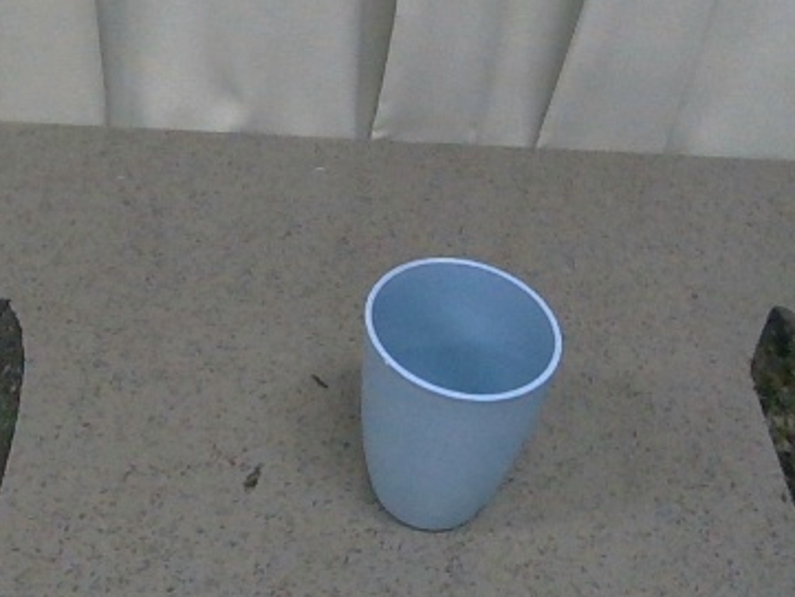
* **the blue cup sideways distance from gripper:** 7 centimetres to the right.
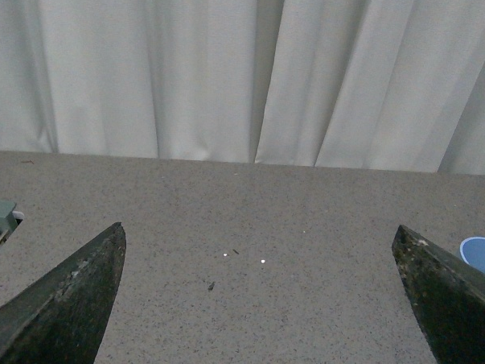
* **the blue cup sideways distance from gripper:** 27 centimetres to the right.
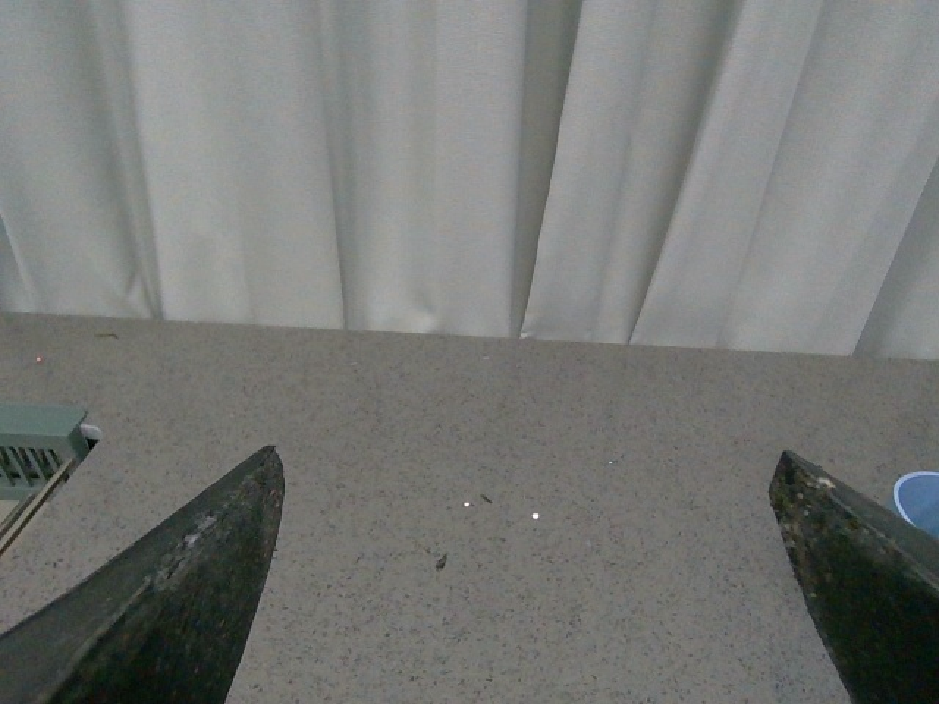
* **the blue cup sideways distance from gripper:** 27 centimetres to the right.
